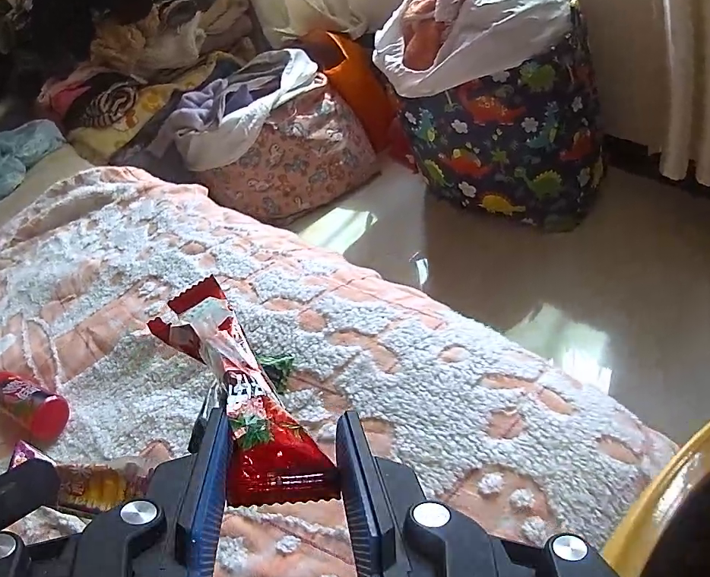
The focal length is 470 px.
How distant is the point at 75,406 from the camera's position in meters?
0.278

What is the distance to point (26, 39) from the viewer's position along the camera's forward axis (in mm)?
1146

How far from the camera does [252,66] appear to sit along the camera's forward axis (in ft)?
4.520

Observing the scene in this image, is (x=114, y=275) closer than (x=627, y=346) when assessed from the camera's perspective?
Yes

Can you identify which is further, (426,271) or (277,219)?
(277,219)

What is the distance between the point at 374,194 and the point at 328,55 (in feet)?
1.570

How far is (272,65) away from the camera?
1315mm

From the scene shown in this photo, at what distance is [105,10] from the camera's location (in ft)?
3.943

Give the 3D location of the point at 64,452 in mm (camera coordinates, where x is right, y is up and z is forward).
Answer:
(-186, -107, 247)

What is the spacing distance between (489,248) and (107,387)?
0.939m

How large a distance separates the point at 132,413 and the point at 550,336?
0.785 m

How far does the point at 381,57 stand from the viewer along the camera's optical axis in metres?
0.972

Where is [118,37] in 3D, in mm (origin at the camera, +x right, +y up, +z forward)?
(-749, 857, 1249)

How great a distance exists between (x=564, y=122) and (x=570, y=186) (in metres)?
0.161

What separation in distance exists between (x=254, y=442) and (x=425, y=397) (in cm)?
14.0

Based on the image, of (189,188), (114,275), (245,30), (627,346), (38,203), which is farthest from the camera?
(245,30)

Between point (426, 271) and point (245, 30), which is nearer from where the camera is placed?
point (426, 271)

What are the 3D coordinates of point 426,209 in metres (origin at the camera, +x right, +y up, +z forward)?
(0.198, 0.214, 1.251)

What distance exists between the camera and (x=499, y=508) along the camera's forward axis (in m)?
0.184

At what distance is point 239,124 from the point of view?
1.148m

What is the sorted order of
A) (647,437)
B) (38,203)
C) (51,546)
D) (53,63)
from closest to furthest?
(51,546) < (647,437) < (38,203) < (53,63)

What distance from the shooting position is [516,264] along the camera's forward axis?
1.017m

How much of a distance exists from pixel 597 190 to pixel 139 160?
1.404m
